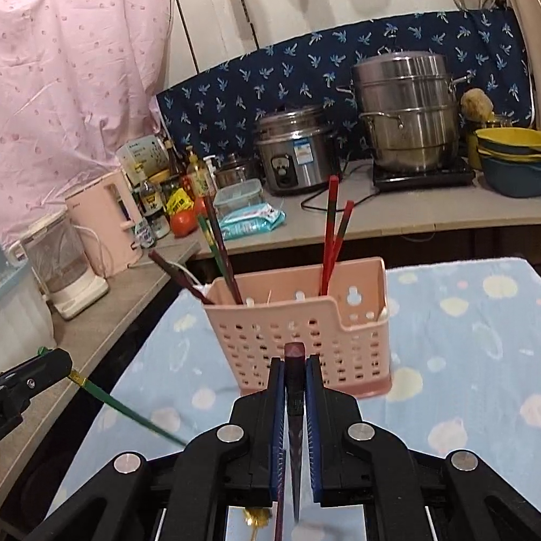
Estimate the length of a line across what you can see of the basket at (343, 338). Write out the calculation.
Real size ≈ 17.7 cm
Edges: (220, 345), (388, 324)
Size in the image = sqrt((388 - 220)^2 + (345 - 324)^2) = 169 px
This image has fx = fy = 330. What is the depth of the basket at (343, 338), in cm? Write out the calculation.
Depth = focal length * real size / size in the image = 330 * 17.7 / 169 = 34.6 cm
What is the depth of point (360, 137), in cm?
113.8
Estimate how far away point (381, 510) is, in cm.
5.3
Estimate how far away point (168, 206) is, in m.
1.098
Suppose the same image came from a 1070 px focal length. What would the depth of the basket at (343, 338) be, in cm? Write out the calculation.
Depth = focal length * real size / size in the image = 1070 * 17.7 / 169 = 112.1 cm
